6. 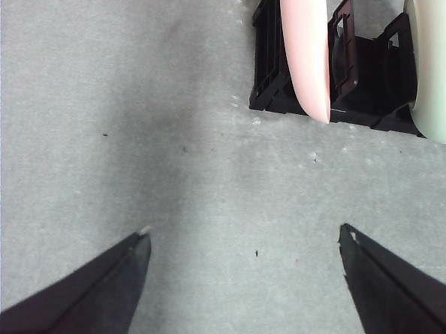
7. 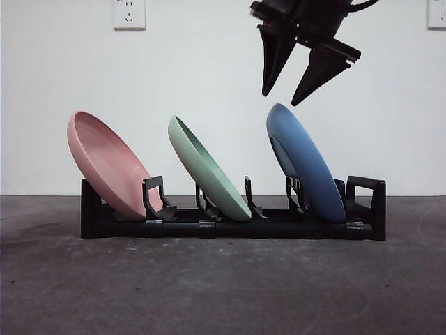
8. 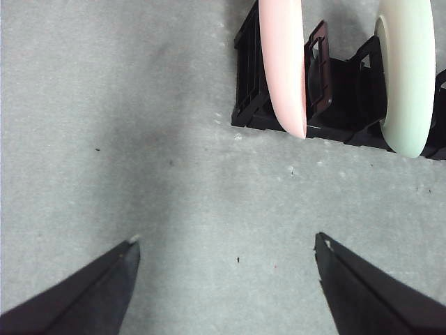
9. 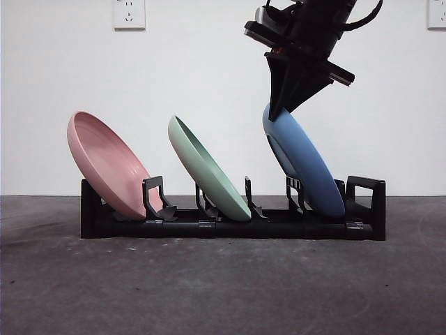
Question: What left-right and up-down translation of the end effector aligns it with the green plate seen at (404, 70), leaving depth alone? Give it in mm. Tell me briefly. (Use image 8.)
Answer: Just 155 mm to the right and 53 mm up.

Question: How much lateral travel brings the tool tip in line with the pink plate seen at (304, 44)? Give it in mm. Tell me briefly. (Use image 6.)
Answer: Something like 43 mm to the right.

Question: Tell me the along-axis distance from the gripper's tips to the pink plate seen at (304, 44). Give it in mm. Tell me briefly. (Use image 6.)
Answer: The pink plate seen at (304, 44): 163 mm.

